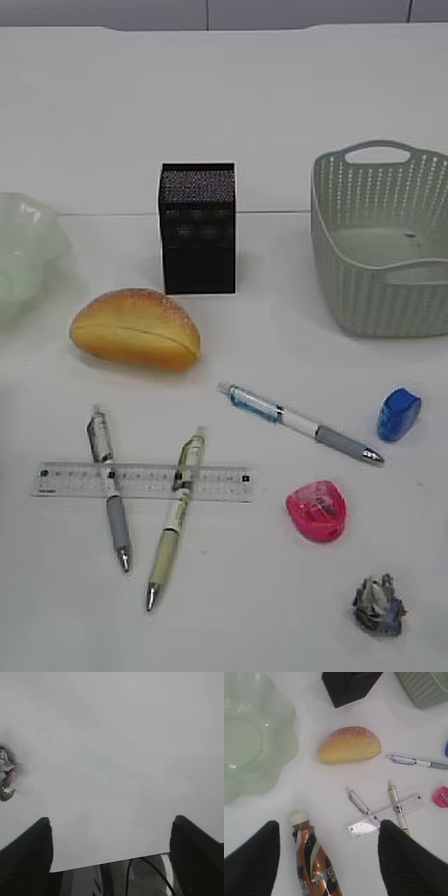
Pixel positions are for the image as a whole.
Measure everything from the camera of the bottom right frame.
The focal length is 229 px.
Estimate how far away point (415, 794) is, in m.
0.46
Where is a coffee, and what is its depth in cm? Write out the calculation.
Pixel: (316, 868)
Endpoints: (296, 861), (325, 851)
Size in the image = √((325 - 296)² + (861 - 851)²) = 31 px
Physical size ≈ 4.7 cm
Depth = focal length × physical size / size in the image = 229 × 4.7 / 31 = 34.7 cm
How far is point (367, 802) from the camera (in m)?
0.44
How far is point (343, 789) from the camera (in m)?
0.43
